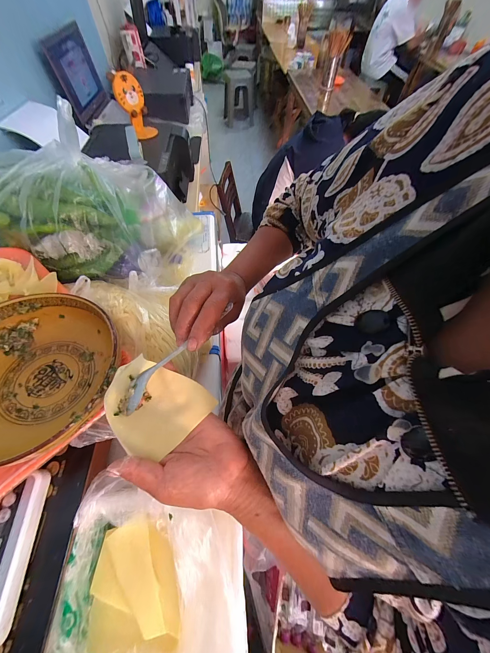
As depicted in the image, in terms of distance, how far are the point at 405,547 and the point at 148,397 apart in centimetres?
23.7

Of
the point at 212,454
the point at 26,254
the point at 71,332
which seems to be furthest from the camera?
the point at 26,254

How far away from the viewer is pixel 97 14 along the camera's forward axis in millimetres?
980

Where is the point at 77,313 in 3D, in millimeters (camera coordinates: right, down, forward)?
(-261, -21, 360)

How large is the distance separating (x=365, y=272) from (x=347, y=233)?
4.5 centimetres

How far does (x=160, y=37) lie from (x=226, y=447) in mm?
2466

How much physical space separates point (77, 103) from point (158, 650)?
1463 millimetres

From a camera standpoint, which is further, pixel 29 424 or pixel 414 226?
pixel 29 424

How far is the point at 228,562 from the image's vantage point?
26.8 cm

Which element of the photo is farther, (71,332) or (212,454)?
(71,332)

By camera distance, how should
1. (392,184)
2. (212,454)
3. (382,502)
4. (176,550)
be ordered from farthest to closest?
(176,550) > (212,454) > (392,184) > (382,502)

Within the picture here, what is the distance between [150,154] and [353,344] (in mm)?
970

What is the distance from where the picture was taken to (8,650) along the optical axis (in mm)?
231

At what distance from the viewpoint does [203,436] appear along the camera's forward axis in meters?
0.235

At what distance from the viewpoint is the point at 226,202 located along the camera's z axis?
51.05 inches

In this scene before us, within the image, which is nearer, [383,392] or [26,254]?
[383,392]

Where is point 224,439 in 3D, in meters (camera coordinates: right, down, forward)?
(-0.021, 0.115, 0.233)

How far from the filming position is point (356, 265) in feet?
0.545

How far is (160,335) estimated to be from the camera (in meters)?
0.371

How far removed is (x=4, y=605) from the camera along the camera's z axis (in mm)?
236

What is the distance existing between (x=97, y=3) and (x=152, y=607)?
6.175ft

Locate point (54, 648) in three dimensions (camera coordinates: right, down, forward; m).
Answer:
(-0.191, 0.322, 0.230)

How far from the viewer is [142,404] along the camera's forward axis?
25.4cm
